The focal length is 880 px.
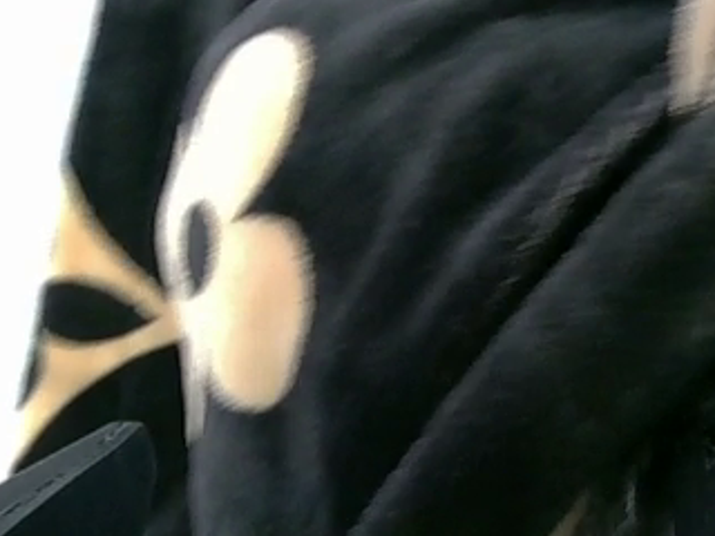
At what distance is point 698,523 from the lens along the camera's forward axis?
0.127 metres

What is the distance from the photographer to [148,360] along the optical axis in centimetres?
30.9

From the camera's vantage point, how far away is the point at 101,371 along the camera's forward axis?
0.308 m

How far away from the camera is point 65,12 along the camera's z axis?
388mm

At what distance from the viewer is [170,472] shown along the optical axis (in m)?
0.304

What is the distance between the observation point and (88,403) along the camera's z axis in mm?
306

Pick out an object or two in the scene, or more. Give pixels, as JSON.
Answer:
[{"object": "pillowcase", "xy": [559, 309]}]

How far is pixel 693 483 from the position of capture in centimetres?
13.0
